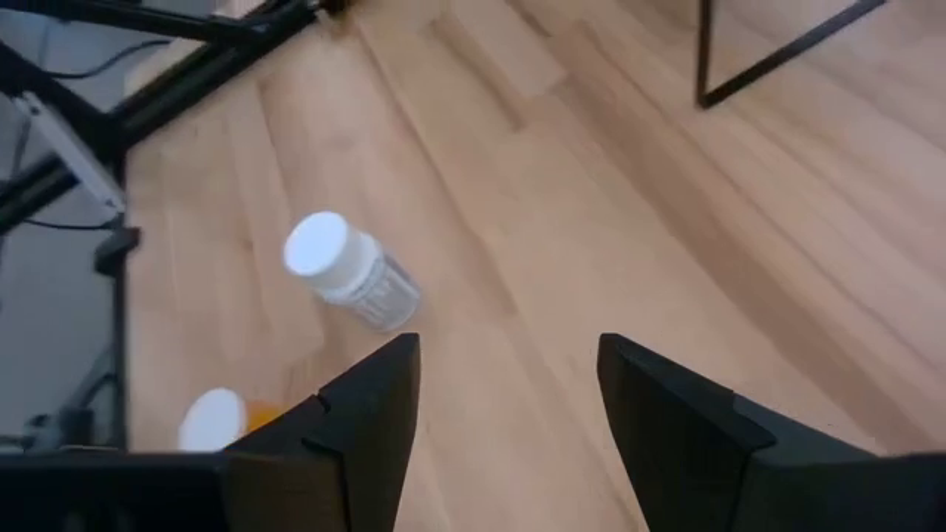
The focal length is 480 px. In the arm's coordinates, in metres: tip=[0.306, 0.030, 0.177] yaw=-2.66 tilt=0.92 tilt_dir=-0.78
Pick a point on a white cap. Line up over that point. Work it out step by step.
White cap: at (212, 429)
Going straight down, the gripper lands at: (617, 457)
Offset right in the image ≈ -0.225 m
Offset up in the image ≈ 0.017 m
Image right, in the arm's axes = (cos(yaw), sin(yaw)) = (cos(-2.66), sin(-2.66)) = (-0.886, -0.463)
Image up, in the arm's axes = (-sin(yaw), cos(yaw)) = (0.463, -0.886)
Move = offset right × image right + offset up × image up = -0.225 × (-0.886, -0.463) + 0.017 × (0.463, -0.886) = (0.207, 0.089) m
New position = tip + move = (0.306, 0.030) + (0.207, 0.089) = (0.513, 0.119) m
Length of the move = √(0.207² + 0.089²) = 0.225 m
Lined up before moving (within 0.02 m)? 0.225 ≥ 0.02, so no
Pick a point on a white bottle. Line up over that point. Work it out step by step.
White bottle: at (333, 253)
Going straight down, the gripper lands at: (617, 457)
Offset right in the image ≈ -0.132 m
Offset up in the image ≈ 0.104 m
Image right, in the arm's axes = (cos(yaw), sin(yaw)) = (cos(-2.66), sin(-2.66)) = (-0.886, -0.463)
Image up, in the arm's axes = (-sin(yaw), cos(yaw)) = (0.463, -0.886)
Move = offset right × image right + offset up × image up = -0.132 × (-0.886, -0.463) + 0.104 × (0.463, -0.886) = (0.165, -0.031) m
New position = tip + move = (0.306, 0.030) + (0.165, -0.031) = (0.471, -0.001) m
Length of the move = √(0.165² + (-0.031)²) = 0.168 m
Lined up before moving (within 0.02 m)? 0.168 ≥ 0.02, so no
